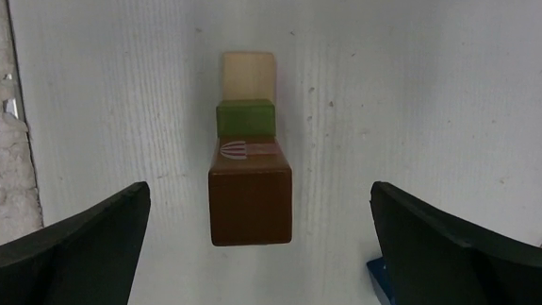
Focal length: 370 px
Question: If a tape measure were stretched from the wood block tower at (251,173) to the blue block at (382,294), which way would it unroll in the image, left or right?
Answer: right

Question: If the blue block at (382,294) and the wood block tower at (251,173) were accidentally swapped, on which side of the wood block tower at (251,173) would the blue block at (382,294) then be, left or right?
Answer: left

